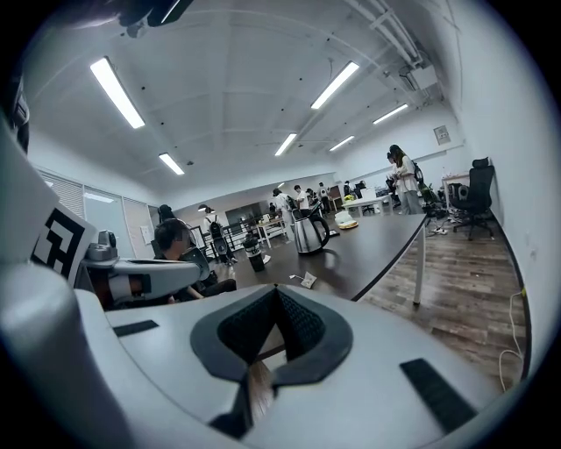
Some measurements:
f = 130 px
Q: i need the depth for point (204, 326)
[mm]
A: That's 50 millimeters.
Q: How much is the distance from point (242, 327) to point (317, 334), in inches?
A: About 1.8 inches apart.
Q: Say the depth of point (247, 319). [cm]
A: That's 7.3 centimeters.
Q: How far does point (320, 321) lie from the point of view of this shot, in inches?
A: That's 2.4 inches.
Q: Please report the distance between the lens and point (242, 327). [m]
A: About 0.069 meters.
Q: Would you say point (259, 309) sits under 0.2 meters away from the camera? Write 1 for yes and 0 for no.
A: 1
